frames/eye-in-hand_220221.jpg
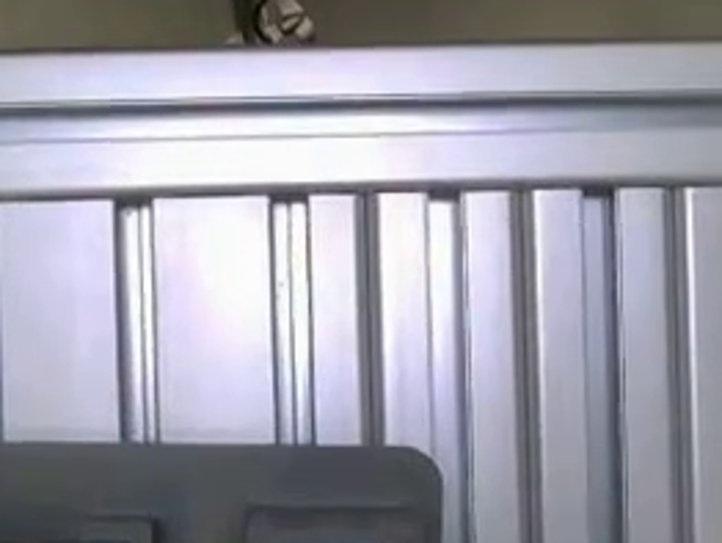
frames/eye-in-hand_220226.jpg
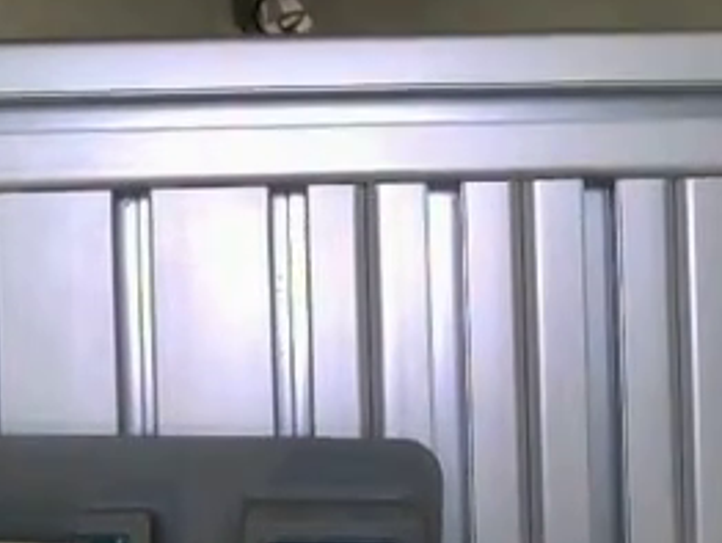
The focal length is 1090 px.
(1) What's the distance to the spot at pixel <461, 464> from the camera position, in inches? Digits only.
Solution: 11
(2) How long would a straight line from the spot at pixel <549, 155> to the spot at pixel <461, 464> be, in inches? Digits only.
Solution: 3
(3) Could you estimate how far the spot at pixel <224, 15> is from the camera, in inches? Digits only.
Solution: 46
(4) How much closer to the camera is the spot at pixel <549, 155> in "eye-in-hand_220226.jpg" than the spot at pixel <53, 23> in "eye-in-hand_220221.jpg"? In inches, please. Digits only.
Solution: 34
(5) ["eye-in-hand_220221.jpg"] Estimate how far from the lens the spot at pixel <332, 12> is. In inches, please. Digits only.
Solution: 45
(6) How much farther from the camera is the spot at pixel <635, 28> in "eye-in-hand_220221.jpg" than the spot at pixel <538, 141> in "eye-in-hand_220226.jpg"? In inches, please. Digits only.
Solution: 35
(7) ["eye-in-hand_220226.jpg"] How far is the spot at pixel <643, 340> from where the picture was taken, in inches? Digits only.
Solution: 11
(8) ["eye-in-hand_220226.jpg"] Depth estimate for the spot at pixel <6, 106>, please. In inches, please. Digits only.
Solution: 11
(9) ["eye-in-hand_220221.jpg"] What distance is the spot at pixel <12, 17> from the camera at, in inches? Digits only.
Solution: 45
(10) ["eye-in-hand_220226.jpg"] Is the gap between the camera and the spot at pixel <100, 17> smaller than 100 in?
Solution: Yes
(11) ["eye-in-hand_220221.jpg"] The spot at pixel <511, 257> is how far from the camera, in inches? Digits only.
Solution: 11
